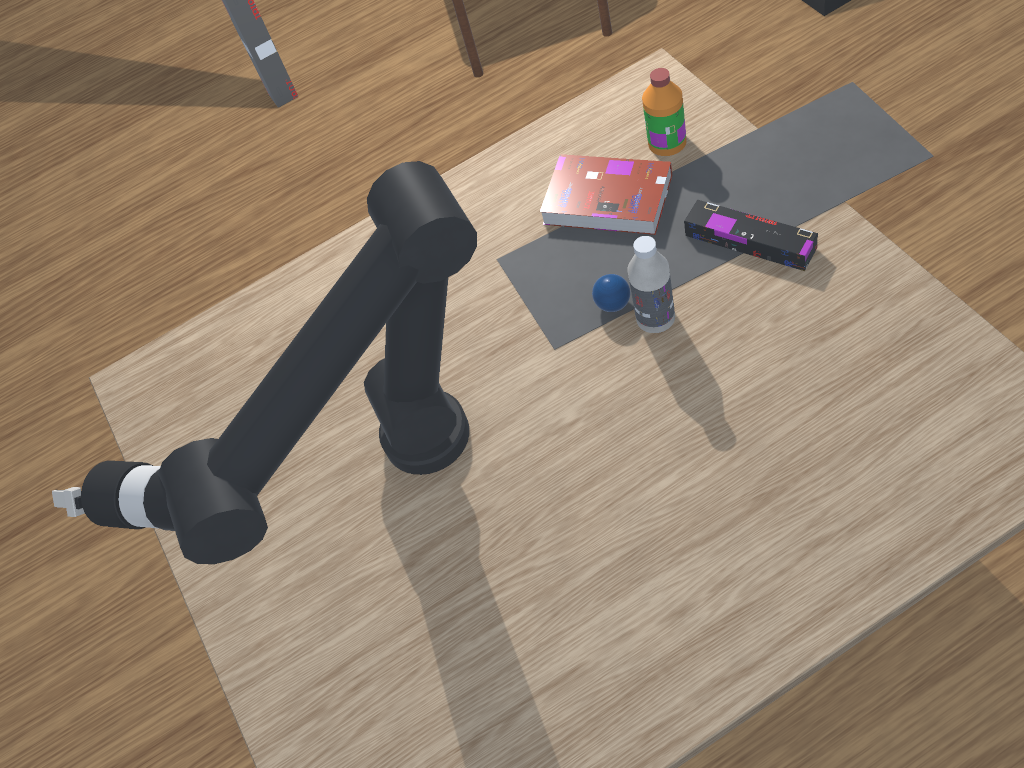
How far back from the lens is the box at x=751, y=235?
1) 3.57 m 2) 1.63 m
2)

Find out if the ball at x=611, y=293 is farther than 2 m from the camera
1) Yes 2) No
2)

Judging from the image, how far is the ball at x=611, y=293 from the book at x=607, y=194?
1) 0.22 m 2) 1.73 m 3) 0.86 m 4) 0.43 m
1)

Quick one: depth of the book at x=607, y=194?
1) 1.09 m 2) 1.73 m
2)

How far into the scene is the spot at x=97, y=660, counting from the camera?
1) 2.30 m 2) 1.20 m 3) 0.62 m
1)

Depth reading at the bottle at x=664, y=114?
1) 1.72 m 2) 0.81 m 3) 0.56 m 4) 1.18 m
1)

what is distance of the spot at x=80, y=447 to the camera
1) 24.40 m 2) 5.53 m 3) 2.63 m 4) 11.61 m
3)

